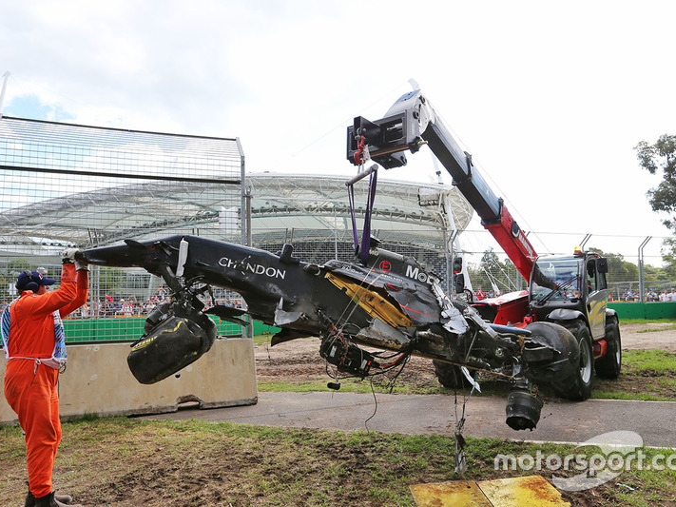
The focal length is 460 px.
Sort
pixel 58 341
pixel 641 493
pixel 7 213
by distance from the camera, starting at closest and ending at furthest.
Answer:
pixel 641 493 → pixel 58 341 → pixel 7 213

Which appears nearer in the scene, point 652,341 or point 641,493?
point 641,493

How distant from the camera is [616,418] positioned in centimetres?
606

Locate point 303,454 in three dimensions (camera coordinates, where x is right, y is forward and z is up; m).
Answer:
(-0.36, 4.92, -2.15)

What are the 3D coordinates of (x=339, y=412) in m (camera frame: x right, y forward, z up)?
(0.03, 6.82, -2.36)

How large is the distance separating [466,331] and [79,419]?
5705mm

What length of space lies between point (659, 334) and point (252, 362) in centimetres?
1423

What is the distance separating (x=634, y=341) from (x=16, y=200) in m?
15.8

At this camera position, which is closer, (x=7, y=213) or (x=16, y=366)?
(x=16, y=366)

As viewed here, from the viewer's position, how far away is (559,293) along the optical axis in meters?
8.03

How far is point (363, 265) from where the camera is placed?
4143 mm

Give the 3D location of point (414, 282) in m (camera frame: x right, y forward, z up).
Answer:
(0.71, 4.27, -0.27)

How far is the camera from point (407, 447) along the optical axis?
504 centimetres

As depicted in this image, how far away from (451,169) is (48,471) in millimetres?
6210

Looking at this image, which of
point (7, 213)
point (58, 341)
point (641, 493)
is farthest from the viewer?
point (7, 213)

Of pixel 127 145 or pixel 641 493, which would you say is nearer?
pixel 641 493

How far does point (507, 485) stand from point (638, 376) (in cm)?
651

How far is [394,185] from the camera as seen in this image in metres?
29.5

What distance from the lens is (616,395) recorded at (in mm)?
7353

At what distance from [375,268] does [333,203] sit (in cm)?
2463

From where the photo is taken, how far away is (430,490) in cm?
395

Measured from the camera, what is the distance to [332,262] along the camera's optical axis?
406 centimetres

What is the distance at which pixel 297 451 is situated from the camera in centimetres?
502
